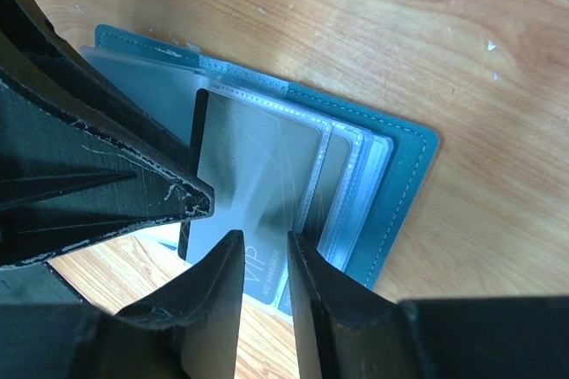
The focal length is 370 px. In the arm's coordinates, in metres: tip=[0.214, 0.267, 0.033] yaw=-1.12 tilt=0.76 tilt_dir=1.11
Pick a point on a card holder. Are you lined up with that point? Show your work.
Card holder: pixel (407, 158)
Going straight down, the gripper lands at: (267, 232)
Offset right in the image ~ 0.052 m
Offset up in the image ~ 0.034 m
Image right, in the arm's axes = (cos(yaw), sin(yaw)) = (cos(-1.12), sin(-1.12)) = (0.436, -0.900)
Image up, in the arm's axes = (-sin(yaw), cos(yaw)) = (0.900, 0.436)
Move = offset right * image right + offset up * image up = 0.052 * (0.436, -0.900) + 0.034 * (0.900, 0.436) = (0.053, -0.032) m
Goal = tip + move = (0.214, 0.267) + (0.053, -0.032) = (0.267, 0.235) m
Distance to move = sqrt(0.053**2 + (-0.032)**2) = 0.062 m
Lined up (within 0.02 m)? 0.062 >= 0.02, so no
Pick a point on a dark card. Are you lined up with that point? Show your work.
Dark card: pixel (257, 158)
Going straight down, the gripper lands at: (267, 232)
Offset right in the image ~ -0.003 m
Offset up in the image ~ 0.030 m
Image right, in the arm's axes = (cos(yaw), sin(yaw)) = (cos(-1.12), sin(-1.12)) = (0.436, -0.900)
Image up, in the arm's axes = (-sin(yaw), cos(yaw)) = (0.900, 0.436)
Move = offset right * image right + offset up * image up = -0.003 * (0.436, -0.900) + 0.030 * (0.900, 0.436) = (0.026, 0.016) m
Goal = tip + move = (0.214, 0.267) + (0.026, 0.016) = (0.240, 0.283) m
Distance to move = sqrt(0.026**2 + 0.016**2) = 0.031 m
Lined up (within 0.02 m)? 0.031 >= 0.02, so no
